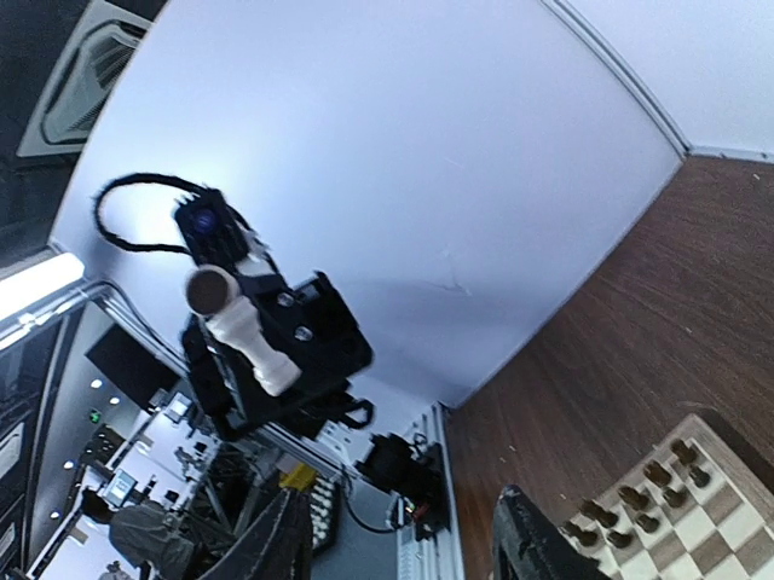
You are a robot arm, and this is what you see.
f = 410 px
Next target the board near (x=708, y=546): what gripper-frame move gets the fingertips there? About 9.9 inches to the right, 7.5 inches down and 2.0 inches forward.
